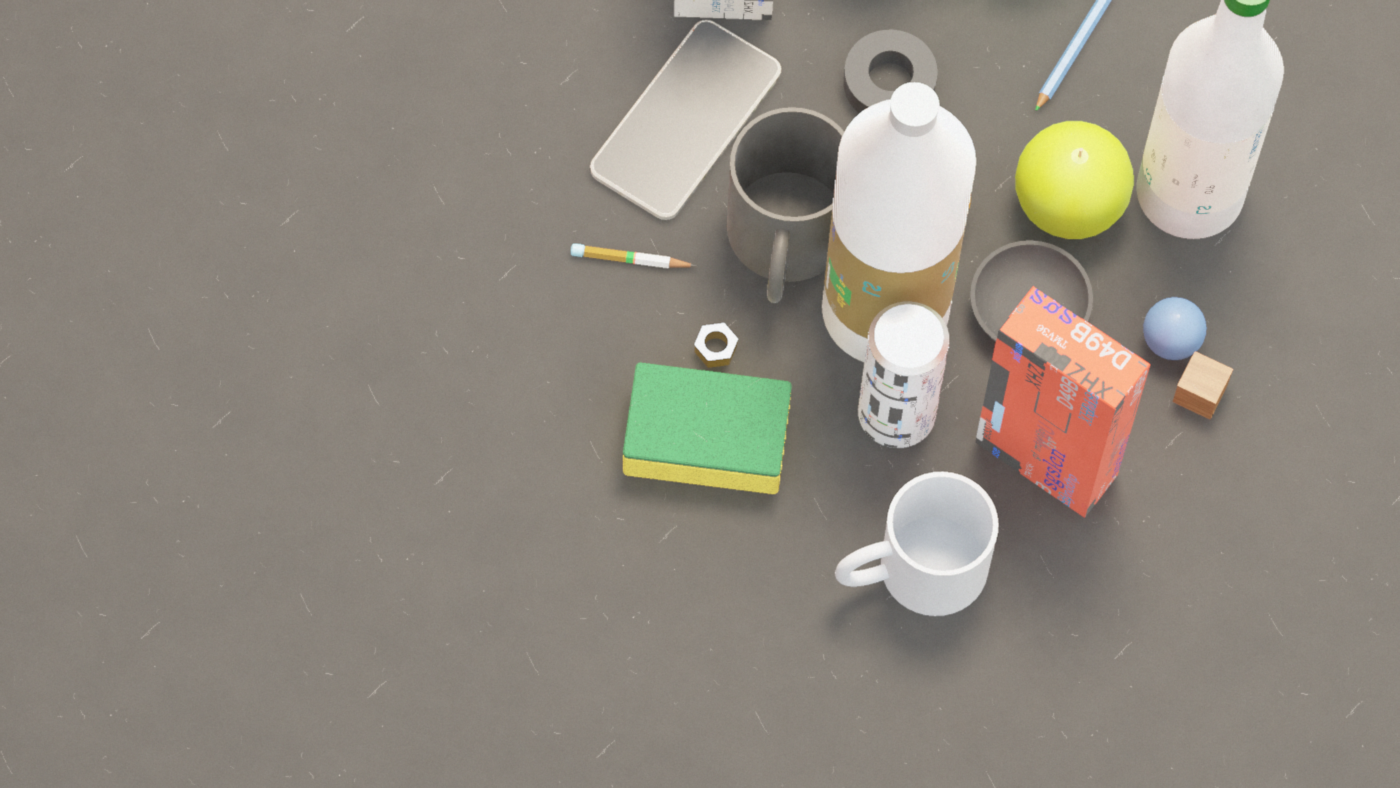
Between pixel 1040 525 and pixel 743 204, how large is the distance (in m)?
0.296

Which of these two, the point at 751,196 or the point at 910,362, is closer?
the point at 910,362

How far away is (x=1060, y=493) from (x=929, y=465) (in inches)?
3.60

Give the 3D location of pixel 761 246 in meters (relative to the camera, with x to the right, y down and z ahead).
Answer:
(0.042, -0.101, 2.860)

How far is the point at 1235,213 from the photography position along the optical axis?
9.552 ft

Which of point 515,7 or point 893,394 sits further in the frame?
point 515,7

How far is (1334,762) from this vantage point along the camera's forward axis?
9.097 feet

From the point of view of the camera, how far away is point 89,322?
288.0 centimetres

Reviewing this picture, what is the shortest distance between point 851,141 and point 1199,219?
335mm

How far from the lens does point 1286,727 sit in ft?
9.126

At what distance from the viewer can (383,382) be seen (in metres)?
2.867

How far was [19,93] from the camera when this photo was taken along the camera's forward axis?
2.948m

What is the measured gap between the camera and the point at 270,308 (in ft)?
9.471

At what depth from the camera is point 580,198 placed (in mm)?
2923

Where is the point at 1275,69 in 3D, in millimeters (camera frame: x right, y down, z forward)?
(377, -213, 2746)

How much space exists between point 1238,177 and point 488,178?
0.520m
